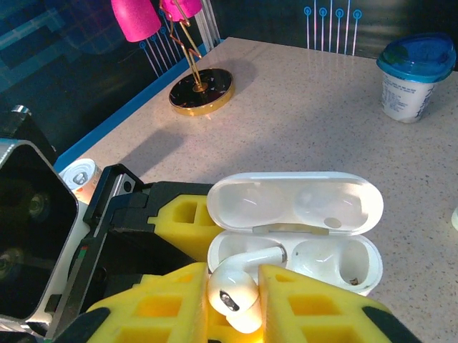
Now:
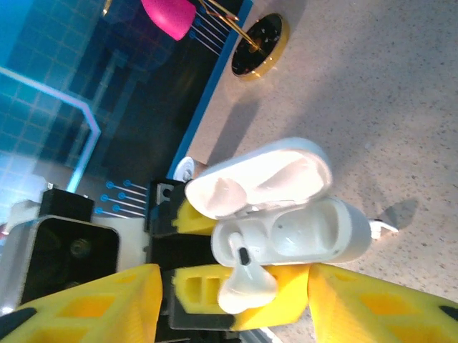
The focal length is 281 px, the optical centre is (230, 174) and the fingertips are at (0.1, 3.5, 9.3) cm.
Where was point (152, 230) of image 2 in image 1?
[110, 221]
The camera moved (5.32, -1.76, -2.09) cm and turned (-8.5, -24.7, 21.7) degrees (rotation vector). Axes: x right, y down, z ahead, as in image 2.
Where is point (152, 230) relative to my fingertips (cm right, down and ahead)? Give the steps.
Match in image 1: (110, 221)
Lens distortion: small
Corrected for the turn = (110, 221) rotated by (8.5, 24.7, -21.7) degrees = (252, 193)
Parallax in x = 252 - 152 = 100 px
Pixels from centre = 252 - 230 = 22 px
Depth = (focal length * move right - pixels from centre * move ahead) / parallax = (281 * 5.32 - 22 * (-2.09)) / 100 = (1494.92 - (-45.98)) / 100 = 1540.9 / 100 = 15.4 cm
Right of the camera = (x - centre x) * depth / focal length = (152 - 230) * 15.4 / 281 = -4.3 cm
Down from the camera = (y - centre y) * depth / focal length = (230 - 174) * 15.4 / 281 = 3.1 cm
Offset = (right, down, depth) - fingertips = (-4.3, 3.1, 15.4) - (0.1, 3.5, 9.3) = (-4.4, -0.4, 6.1) cm
Between the fingers? no
